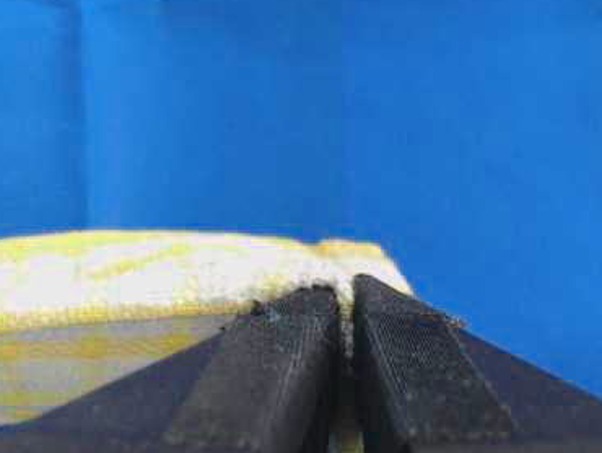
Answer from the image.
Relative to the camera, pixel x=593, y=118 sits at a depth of 29.4 centimetres.
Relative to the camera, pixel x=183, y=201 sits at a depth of 27.3 centimetres.
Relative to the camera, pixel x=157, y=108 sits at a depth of 28.7 centimetres.
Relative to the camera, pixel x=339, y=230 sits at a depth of 27.1 centimetres.
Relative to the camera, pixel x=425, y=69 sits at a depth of 29.9 centimetres.
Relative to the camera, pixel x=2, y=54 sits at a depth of 29.3 centimetres.
